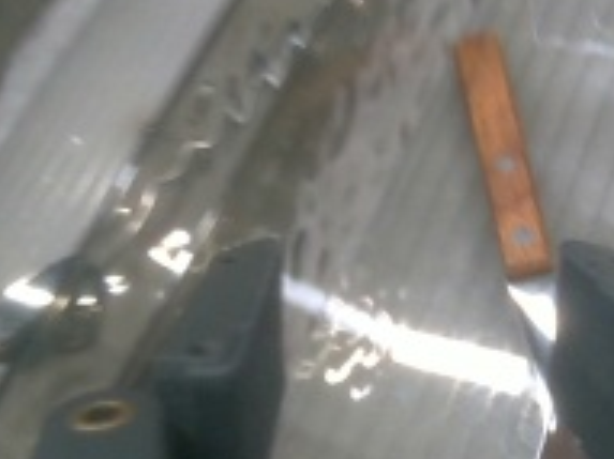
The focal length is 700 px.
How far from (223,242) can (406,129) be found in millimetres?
93

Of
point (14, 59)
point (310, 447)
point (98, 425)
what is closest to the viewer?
point (98, 425)

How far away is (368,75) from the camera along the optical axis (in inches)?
8.12

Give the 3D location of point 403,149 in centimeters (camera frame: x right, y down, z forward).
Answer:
(3.3, -2.7, 23.7)

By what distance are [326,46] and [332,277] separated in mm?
72

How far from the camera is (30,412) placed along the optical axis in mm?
170

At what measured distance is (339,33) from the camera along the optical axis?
7.37 inches

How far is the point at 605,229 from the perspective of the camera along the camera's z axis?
0.21m

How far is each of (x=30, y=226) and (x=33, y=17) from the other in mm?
106

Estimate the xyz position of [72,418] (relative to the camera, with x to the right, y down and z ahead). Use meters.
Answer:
(-0.023, 0.019, 0.070)

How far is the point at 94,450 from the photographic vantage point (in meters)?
0.07

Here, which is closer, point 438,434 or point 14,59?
point 438,434

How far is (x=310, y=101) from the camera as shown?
0.603 feet

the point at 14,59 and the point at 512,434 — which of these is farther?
the point at 14,59

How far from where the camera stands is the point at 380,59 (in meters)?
0.21

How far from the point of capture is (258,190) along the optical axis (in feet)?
0.57

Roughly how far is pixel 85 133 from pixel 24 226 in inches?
1.82
